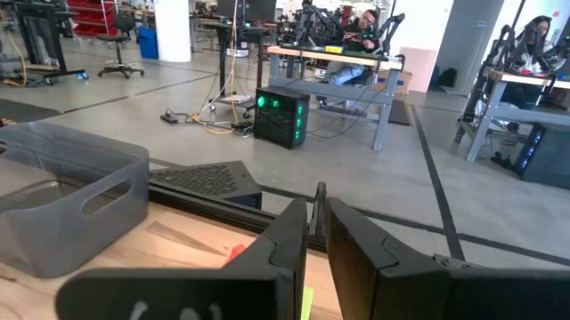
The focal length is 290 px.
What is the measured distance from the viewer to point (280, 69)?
3133mm

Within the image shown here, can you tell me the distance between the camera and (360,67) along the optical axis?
3.014m

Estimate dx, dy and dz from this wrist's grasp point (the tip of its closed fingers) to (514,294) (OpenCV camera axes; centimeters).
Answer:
(1.7, -0.2, -7.4)

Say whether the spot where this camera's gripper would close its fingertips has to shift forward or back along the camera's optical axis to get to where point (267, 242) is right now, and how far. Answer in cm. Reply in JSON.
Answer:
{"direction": "back", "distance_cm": 3.8}

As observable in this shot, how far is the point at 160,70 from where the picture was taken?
5.635 m

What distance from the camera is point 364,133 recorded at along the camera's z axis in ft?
11.228

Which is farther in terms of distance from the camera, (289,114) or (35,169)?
(289,114)

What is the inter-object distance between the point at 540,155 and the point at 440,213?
1.355 metres

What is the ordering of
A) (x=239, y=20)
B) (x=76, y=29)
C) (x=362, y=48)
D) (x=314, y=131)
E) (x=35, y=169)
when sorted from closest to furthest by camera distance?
(x=35, y=169), (x=362, y=48), (x=239, y=20), (x=314, y=131), (x=76, y=29)

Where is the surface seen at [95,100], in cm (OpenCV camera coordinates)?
(-252.6, -81.3, 371.4)

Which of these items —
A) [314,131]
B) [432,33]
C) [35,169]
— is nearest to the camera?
[35,169]

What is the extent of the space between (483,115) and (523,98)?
16.71 inches

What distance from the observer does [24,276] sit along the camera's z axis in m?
0.257

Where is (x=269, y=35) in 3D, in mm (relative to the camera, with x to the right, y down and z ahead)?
(-216, -1346, 3034)

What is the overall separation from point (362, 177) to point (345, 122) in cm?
153.3

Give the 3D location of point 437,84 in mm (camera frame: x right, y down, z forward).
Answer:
(3093, -1624, 5995)

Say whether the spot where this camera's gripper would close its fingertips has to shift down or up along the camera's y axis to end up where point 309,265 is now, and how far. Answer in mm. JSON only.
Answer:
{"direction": "down", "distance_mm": 89}

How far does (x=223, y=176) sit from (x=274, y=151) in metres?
1.630

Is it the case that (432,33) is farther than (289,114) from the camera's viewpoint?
Yes

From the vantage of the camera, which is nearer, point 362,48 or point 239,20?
point 362,48

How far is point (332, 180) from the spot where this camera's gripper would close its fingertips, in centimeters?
222.0

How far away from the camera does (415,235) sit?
1.768m

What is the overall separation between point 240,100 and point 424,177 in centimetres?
241.6

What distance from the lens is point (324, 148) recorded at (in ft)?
9.541

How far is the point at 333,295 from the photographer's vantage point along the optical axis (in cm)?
27.0

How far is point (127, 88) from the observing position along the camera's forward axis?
434.2 cm

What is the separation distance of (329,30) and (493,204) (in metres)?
1.964
